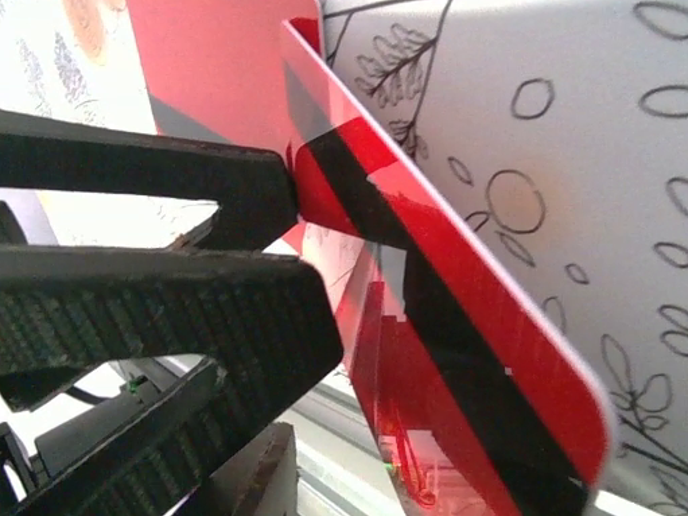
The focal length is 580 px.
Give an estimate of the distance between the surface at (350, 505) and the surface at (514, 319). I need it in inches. Roughly 4.8 in in a straight line.
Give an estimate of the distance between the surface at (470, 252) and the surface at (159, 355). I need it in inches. Roughly 1.5 in in a straight line.
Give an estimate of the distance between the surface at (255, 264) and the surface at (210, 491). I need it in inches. Roughly 1.1 in in a straight line.
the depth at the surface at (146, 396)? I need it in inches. 11.6 in or so.
